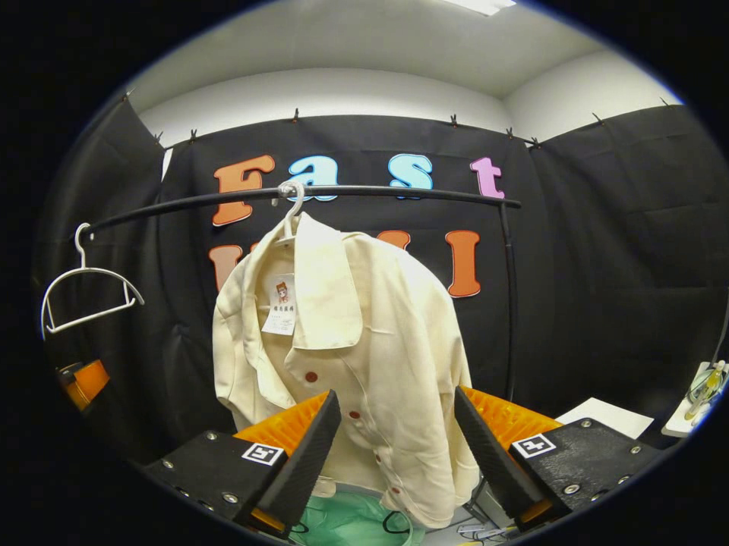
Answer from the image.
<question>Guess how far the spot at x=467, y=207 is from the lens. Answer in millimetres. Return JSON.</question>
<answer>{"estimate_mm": 989}</answer>
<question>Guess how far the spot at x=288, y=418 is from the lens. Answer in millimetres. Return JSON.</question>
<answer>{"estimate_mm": 103}</answer>
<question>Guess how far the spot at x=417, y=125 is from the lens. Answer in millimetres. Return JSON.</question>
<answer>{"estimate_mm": 1005}</answer>
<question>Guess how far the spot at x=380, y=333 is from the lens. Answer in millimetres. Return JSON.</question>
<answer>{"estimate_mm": 241}</answer>
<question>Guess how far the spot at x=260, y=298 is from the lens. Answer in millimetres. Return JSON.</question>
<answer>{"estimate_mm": 353}</answer>
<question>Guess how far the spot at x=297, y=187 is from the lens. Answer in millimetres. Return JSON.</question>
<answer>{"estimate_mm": 324}</answer>
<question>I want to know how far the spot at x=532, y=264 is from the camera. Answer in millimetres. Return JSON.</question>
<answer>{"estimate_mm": 1018}</answer>
